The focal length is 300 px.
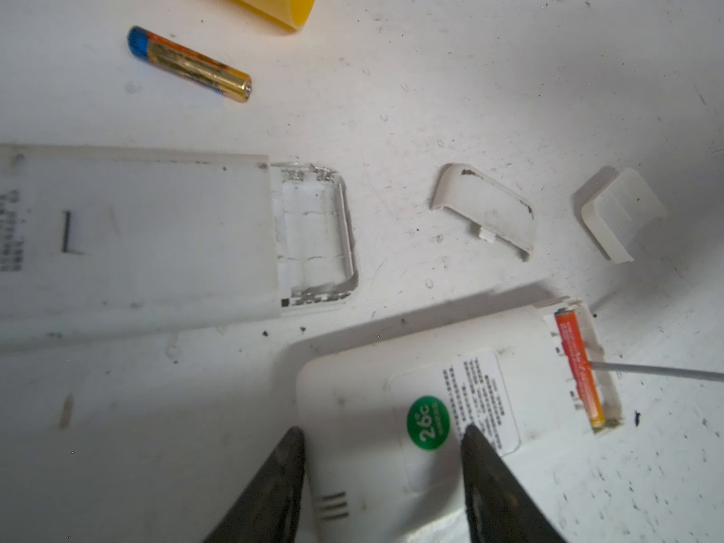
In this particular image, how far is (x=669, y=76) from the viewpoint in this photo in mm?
239

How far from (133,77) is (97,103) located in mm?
16

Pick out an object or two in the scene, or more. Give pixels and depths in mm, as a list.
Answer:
- remote control (353, 376): 98 mm

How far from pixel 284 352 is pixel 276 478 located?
4.1cm

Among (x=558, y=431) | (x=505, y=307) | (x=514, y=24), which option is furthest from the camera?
(x=514, y=24)

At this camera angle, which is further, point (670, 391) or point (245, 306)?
point (670, 391)

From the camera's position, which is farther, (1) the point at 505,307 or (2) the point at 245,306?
(1) the point at 505,307

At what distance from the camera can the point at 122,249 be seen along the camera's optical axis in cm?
9.2

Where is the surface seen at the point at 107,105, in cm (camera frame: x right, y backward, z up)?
(-9.2, -11.6, 5.6)

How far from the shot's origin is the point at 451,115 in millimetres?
158

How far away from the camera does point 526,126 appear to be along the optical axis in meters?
0.172

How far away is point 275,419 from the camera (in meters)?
0.104

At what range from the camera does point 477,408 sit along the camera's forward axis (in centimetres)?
10.2

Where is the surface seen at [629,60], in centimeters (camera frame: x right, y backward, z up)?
(21.6, -22.8, 15.9)

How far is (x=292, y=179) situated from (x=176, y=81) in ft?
0.196

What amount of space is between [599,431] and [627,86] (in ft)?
0.792

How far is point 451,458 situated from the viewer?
0.312ft

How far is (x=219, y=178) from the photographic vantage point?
0.104 m
